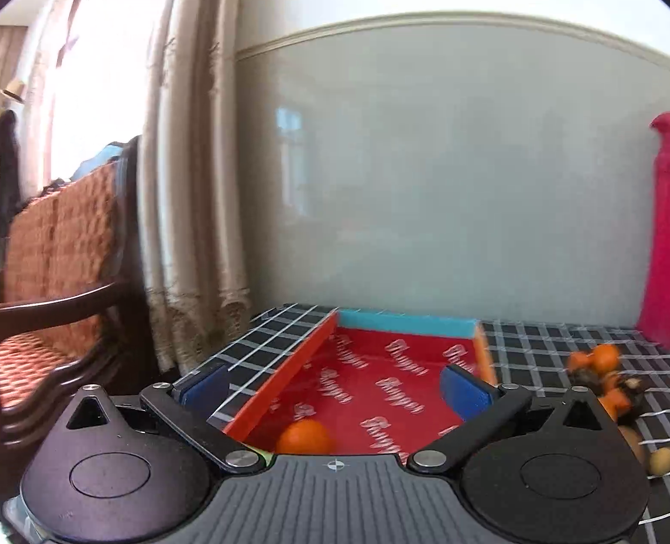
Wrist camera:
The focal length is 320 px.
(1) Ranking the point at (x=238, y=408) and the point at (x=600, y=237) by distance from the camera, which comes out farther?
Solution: the point at (x=600, y=237)
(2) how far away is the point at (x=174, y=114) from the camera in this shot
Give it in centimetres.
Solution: 48.3 cm
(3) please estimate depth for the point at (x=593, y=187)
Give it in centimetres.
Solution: 40.1 cm
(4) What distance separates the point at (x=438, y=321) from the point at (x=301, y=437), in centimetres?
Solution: 21.4 cm
